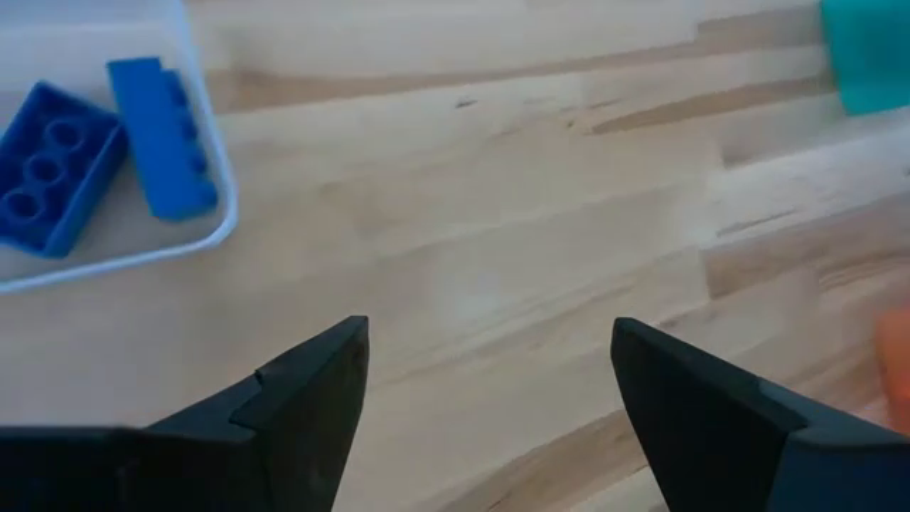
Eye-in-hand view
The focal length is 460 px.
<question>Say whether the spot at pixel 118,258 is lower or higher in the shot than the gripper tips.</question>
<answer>higher</answer>
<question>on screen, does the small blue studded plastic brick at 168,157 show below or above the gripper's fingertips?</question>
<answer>above</answer>
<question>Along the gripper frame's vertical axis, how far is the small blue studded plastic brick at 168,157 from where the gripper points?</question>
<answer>1.2 inches up</answer>
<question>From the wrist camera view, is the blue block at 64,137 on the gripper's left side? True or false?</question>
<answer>true</answer>
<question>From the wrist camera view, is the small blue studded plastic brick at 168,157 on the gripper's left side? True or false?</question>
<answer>true</answer>
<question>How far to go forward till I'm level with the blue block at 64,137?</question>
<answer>3.7 inches</answer>
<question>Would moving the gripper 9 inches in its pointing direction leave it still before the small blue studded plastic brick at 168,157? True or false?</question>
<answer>false</answer>
